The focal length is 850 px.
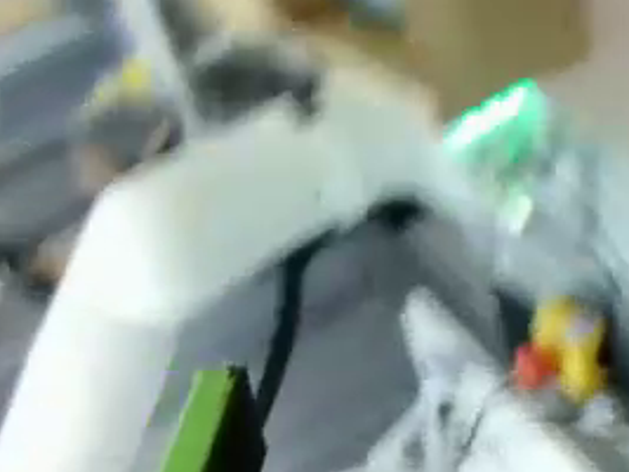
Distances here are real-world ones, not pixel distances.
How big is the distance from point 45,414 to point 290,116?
1.036 feet

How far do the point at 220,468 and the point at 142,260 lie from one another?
52.2cm

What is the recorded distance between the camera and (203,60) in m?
2.53

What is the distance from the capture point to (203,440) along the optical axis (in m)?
0.12

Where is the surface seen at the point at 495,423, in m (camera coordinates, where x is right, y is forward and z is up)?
(0.209, 0.979, -0.223)

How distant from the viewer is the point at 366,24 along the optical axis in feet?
1.54

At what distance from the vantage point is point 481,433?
1.03 metres

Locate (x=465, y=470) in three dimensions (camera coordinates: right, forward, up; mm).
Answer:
(209, 1190, -340)

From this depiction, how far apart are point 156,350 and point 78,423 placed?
87 millimetres

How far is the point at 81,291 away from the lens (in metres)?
0.67

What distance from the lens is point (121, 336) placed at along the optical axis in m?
0.66

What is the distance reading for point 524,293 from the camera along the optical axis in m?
0.97

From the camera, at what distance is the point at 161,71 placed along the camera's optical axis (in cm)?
252.5

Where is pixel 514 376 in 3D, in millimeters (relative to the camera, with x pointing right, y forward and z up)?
(215, 911, -156)

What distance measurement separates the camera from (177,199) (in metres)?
0.64
